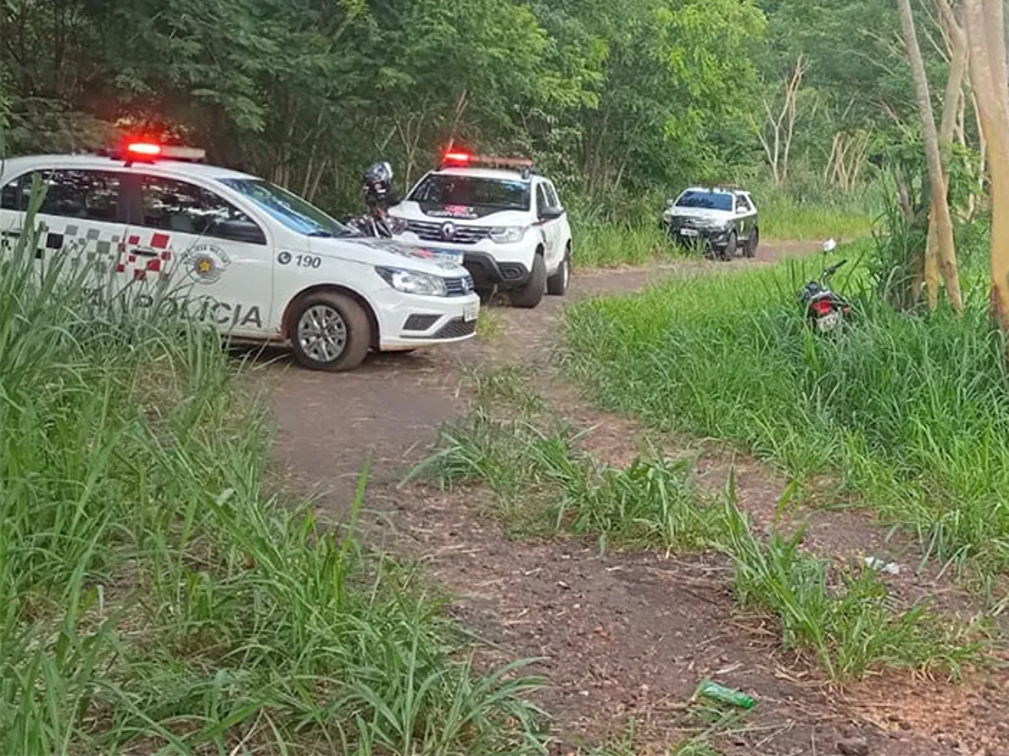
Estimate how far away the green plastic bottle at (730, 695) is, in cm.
356.8
